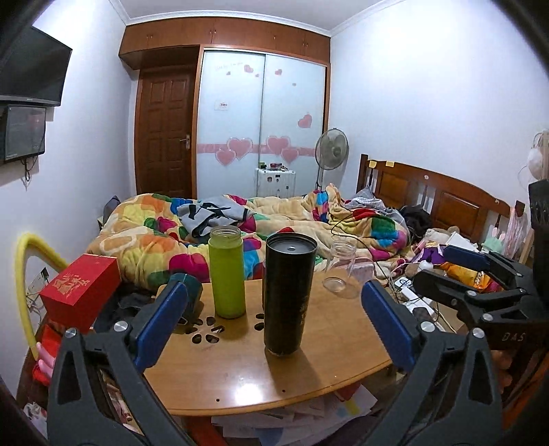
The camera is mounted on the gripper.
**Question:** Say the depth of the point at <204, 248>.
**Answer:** 70.9 centimetres

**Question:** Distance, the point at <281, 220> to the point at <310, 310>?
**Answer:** 65.0 centimetres

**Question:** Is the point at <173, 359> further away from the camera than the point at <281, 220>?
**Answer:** nope

